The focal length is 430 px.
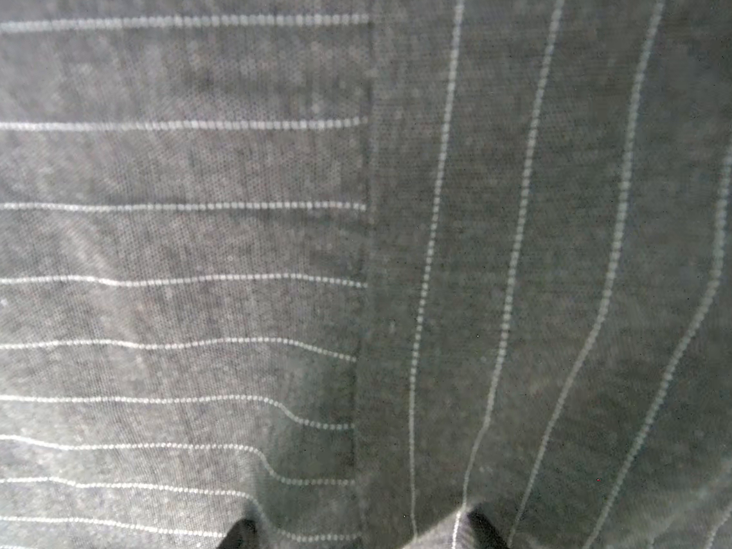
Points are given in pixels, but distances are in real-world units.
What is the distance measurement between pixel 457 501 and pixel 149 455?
0.061m

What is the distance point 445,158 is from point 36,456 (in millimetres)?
95

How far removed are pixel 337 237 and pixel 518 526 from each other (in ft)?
0.214

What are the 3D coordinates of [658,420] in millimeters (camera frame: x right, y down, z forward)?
(50, 24, 75)

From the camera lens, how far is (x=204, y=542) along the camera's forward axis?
0.090 m

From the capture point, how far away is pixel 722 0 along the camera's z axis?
0.054m

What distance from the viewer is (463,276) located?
0.067m

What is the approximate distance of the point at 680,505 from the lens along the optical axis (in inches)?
3.19

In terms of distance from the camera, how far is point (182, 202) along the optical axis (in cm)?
6.4

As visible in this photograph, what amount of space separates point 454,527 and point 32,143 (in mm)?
95

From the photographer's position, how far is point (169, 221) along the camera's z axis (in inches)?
2.58

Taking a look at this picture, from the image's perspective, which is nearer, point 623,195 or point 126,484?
point 623,195

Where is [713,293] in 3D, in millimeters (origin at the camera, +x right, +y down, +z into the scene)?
(52, 3, 67)

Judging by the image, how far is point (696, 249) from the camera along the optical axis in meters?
0.065

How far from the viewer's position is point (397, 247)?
0.067 metres

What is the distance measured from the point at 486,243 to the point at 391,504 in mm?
51

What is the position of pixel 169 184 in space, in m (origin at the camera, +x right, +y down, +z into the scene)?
(-0.029, -0.012, 0.063)

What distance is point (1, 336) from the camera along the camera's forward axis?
7.4cm

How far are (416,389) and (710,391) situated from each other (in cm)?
4.8

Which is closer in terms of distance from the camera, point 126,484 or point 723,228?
point 723,228

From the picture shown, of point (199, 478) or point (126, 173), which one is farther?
point (199, 478)
